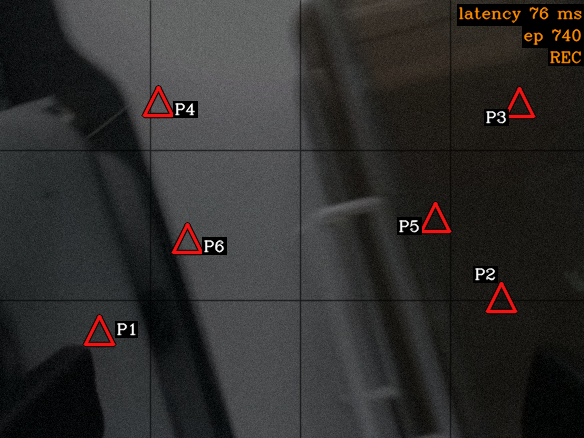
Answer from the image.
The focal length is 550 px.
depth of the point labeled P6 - 37.6 cm
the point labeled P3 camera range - 38.7 cm
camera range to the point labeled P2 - 37.3 cm
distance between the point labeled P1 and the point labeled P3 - 44.3 cm
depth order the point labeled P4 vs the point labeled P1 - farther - the point labeled P1
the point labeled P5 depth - 37.8 cm
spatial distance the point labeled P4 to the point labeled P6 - 9.7 cm
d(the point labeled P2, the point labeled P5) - 6.8 cm
